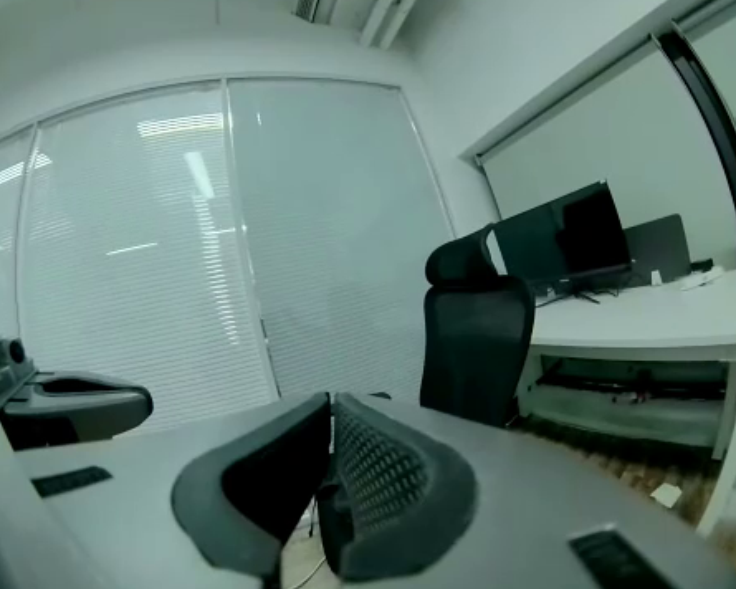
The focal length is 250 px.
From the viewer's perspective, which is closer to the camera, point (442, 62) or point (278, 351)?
point (278, 351)

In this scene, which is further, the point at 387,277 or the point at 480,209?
the point at 480,209

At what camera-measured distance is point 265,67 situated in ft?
3.742

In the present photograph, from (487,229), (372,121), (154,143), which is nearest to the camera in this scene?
(487,229)

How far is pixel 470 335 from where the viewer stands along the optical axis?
770mm

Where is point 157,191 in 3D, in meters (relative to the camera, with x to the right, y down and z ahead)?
(-0.990, -0.481, 0.878)

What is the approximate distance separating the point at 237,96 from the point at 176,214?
814 millimetres

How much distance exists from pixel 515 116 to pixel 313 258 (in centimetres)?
150.9

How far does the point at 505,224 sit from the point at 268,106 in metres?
1.514

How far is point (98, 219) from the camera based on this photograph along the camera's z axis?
0.742 metres

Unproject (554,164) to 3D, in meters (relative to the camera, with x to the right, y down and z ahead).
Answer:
(1.159, -0.744, 1.250)

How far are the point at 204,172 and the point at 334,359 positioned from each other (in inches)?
44.44

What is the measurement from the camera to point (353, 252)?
4.170 feet

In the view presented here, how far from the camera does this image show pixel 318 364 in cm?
114.7

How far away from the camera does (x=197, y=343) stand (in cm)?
92.6

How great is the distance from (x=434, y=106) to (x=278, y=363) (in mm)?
2116

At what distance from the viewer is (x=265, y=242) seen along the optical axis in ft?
3.568

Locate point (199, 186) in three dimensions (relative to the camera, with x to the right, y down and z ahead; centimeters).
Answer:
(-80.3, -51.5, 96.7)

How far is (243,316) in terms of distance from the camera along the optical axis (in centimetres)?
102.2

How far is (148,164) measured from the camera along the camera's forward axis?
85.4cm

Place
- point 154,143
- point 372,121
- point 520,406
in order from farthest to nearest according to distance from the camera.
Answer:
point 520,406 > point 372,121 > point 154,143

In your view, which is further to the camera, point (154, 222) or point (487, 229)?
point (154, 222)

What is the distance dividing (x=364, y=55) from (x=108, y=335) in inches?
97.46
